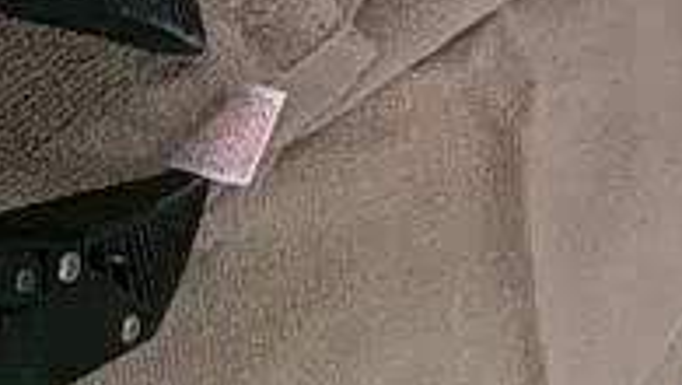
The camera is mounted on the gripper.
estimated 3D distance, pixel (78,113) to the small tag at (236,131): 42 millimeters
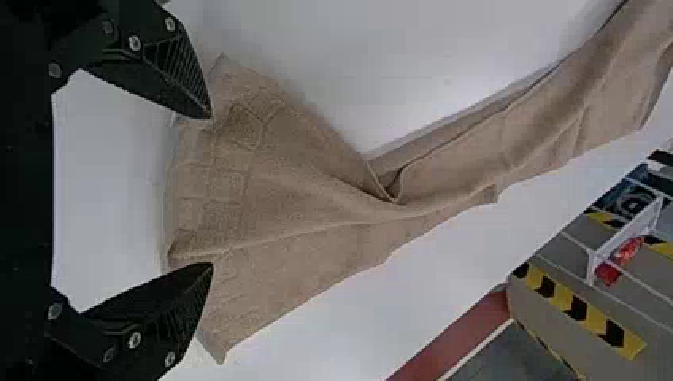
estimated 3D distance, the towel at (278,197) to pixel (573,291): 2324 millimeters
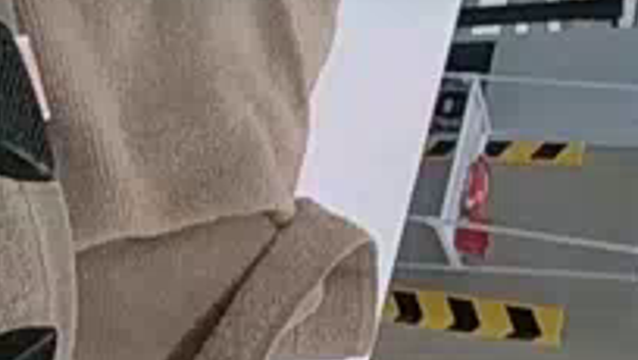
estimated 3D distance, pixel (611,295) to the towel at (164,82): 2122 millimeters
